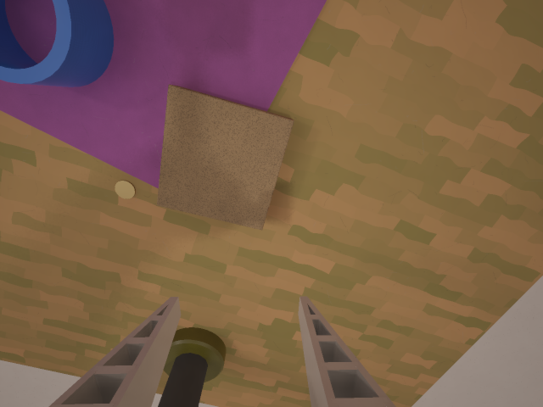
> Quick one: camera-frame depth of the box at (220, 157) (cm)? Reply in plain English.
Estimated at 22.0 centimeters.
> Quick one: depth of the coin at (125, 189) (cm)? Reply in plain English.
Estimated at 25.8 centimeters.
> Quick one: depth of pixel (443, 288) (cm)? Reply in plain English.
Estimated at 31.5 centimeters.
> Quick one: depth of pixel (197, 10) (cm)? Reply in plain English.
Estimated at 19.9 centimeters.
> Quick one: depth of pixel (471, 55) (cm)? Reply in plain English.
Estimated at 21.4 centimeters.
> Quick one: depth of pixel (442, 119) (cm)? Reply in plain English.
Estimated at 23.4 centimeters.
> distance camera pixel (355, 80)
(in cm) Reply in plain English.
About 22.1 centimeters.
